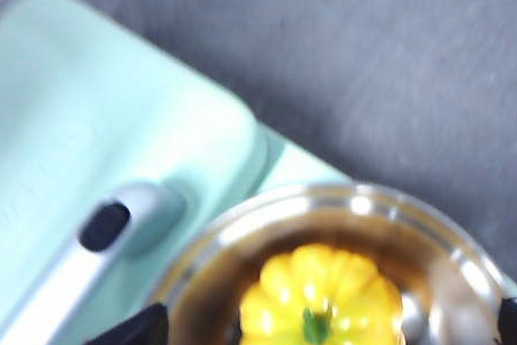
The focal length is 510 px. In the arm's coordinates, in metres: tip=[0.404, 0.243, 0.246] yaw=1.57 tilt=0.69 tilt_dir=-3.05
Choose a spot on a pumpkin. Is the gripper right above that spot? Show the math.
Pumpkin: at (319, 332)
Going straight down, the gripper lands at: (348, 338)
Offset right in the image ≈ -0.013 m
Offset up in the image ≈ 0.002 m
Image right, in the arm's axes = (cos(yaw), sin(yaw)) = (cos(1.57), sin(1.57)) = (0.001, 1.000)
Image up, in the arm's axes = (-sin(yaw), cos(yaw)) = (-1.000, 0.001)
Move = offset right * image right + offset up * image up = -0.013 * (0.001, 1.000) + 0.002 * (-1.000, 0.001) = (-0.002, -0.013) m
New position = tip + move = (0.404, 0.243) + (-0.002, -0.013) = (0.402, 0.230) m
Length of the move = sqrt((-0.002)^2 + (-0.013)^2) = 0.013 m
Lined up (within 0.02 m)? 0.013 < 0.02, so yes
